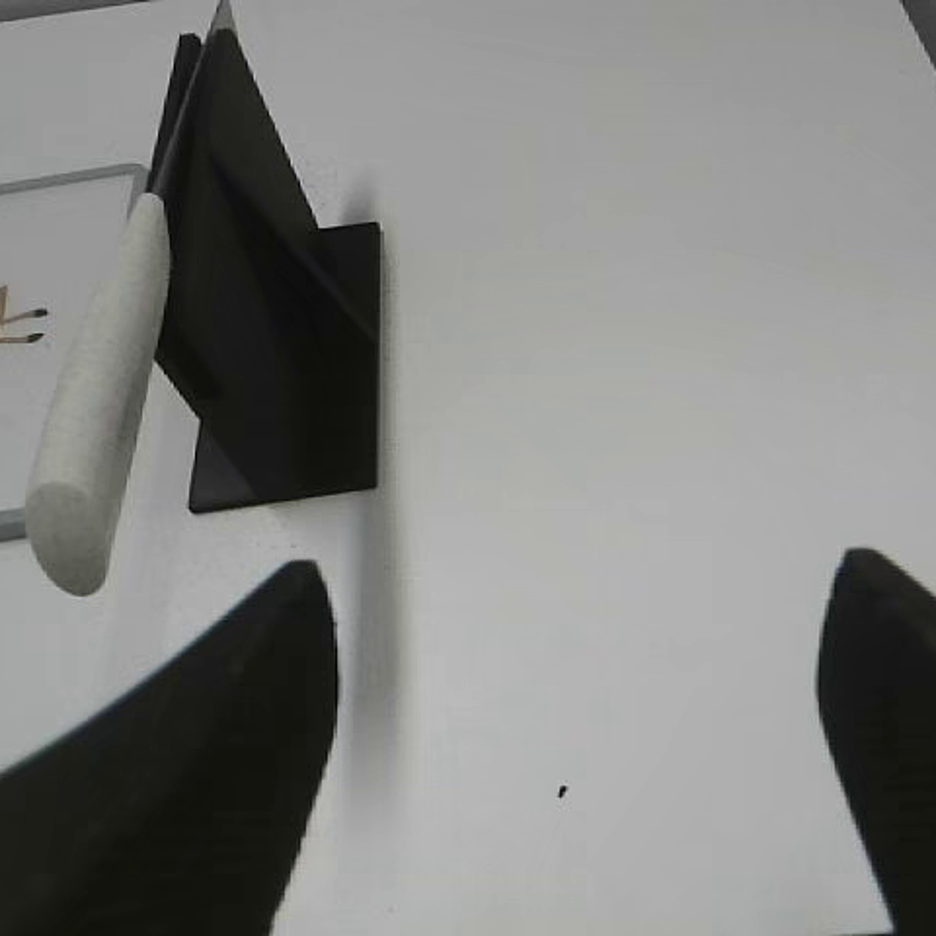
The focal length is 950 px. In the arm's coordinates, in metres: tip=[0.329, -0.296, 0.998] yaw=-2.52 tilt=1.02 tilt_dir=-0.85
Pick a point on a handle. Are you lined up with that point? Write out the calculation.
Handle: at (82, 467)
Where the gripper would land if lowered straight down: (681, 898)
Offset right in the picture ≈ -0.134 m
Offset up in the picture ≈ 0.081 m
Picture right, in the arm's axes = (cos(yaw), sin(yaw)) = (cos(-2.52), sin(-2.52)) = (-0.813, -0.582)
Picture up, in the arm's axes = (-sin(yaw), cos(yaw)) = (0.582, -0.813)
Move = offset right · picture right + offset up · picture up = -0.134 · (-0.813, -0.582) + 0.081 · (0.582, -0.813) = (0.156, 0.012) m
New position = tip + move = (0.329, -0.296) + (0.156, 0.012) = (0.485, -0.284) m
Length of the move = √(0.156² + 0.012²) = 0.156 m
Lined up (within 0.02 m)? 0.156 ≥ 0.02, so no
